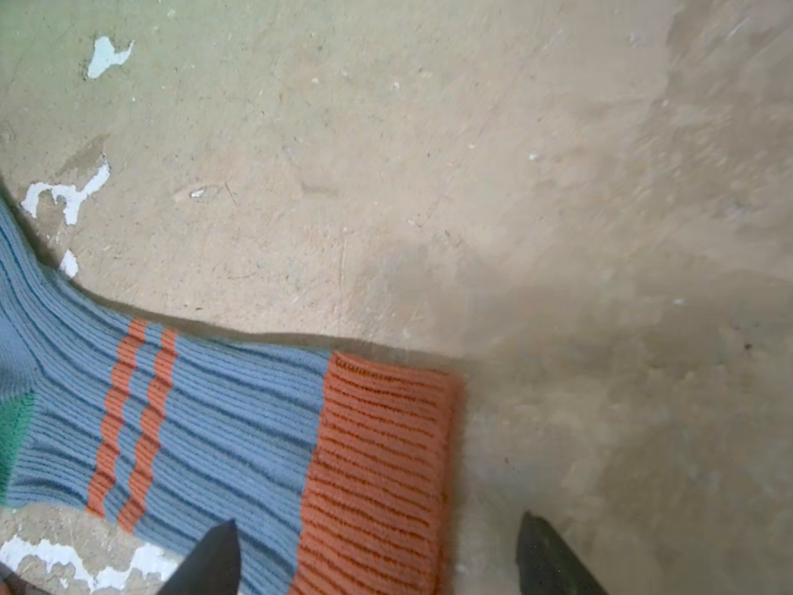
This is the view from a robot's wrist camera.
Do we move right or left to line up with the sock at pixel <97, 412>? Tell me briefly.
Left, that's it.
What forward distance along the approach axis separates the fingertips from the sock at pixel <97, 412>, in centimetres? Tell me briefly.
Roughly 7.7 centimetres ahead of the tips.
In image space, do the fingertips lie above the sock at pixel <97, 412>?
No.
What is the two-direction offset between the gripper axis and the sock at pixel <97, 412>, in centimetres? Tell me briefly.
Shift 10.8 centimetres to the left and 3.3 centimetres down.
